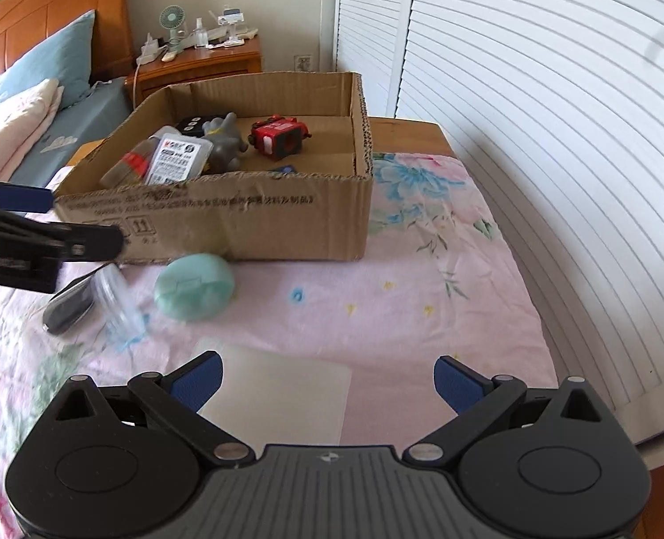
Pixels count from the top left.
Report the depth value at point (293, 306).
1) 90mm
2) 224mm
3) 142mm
2)
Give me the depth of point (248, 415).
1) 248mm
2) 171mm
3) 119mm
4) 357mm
2)
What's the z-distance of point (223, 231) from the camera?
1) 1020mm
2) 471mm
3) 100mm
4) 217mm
4)
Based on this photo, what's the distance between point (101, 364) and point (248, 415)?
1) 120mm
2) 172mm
1)
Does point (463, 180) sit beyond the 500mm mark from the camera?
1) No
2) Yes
1)
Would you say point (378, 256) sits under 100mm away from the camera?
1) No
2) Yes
1)
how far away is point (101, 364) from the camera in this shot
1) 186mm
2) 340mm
1)
